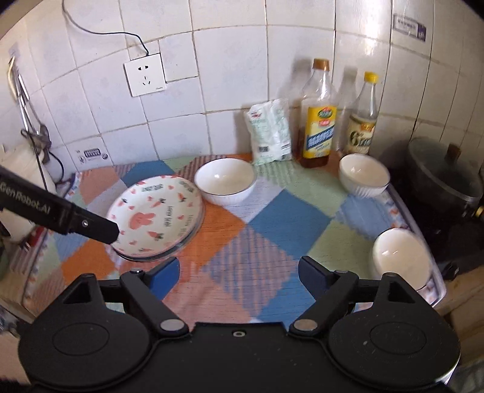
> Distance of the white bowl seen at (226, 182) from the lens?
about 473 millimetres
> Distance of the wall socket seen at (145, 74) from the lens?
about 407 millimetres
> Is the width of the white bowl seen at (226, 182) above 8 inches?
no
